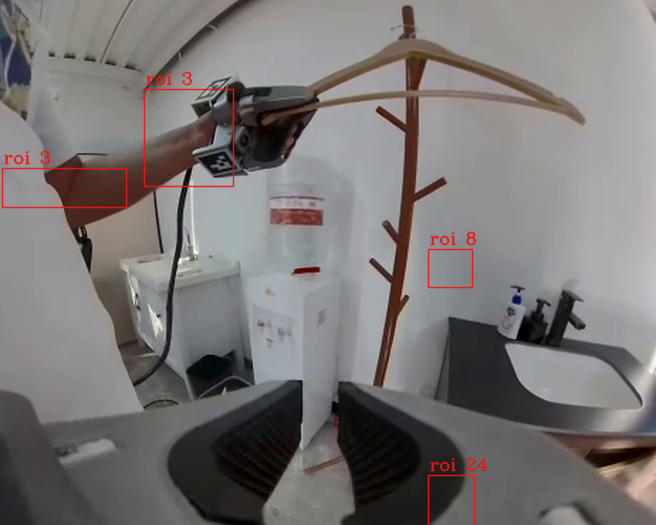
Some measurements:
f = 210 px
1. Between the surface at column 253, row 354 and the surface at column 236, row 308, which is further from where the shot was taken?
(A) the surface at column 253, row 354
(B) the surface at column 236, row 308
B
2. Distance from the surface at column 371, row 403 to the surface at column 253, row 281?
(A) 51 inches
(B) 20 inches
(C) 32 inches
C
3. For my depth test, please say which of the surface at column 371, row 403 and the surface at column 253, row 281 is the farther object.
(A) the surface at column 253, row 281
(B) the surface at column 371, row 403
A
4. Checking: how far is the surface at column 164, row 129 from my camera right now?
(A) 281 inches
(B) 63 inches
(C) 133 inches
B
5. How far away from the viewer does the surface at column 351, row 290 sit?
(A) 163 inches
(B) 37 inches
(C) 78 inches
B
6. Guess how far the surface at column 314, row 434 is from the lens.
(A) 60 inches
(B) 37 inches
B
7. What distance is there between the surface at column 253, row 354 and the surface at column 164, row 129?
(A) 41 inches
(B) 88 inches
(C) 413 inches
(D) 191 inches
B
